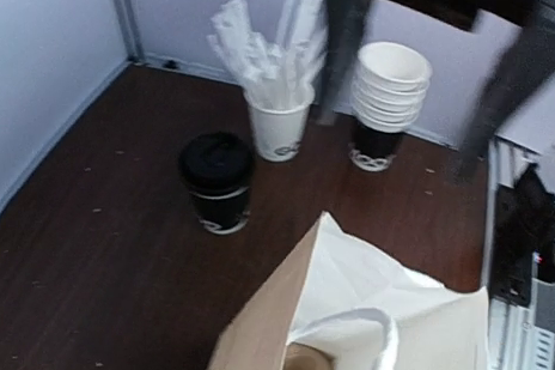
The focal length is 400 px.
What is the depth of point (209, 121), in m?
0.65
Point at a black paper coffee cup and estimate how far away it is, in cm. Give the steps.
Location: (217, 163)
Endpoints: (189, 191), (251, 175)
Apparent size = √((251 − 189)² + (191 − 175)²) = 64 px
Real size ≈ 7.0 cm
Depth = focal length × real size / apparent size = 400 × 7.0 / 64 = 43.8 cm
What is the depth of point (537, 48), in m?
0.10
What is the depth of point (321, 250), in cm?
19.0
